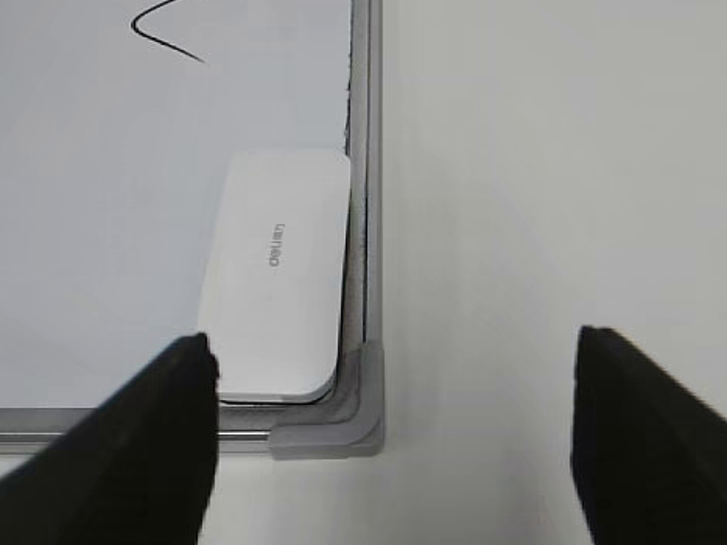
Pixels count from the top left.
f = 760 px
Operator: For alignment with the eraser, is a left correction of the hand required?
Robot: yes
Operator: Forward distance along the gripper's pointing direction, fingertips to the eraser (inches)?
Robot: 8.4
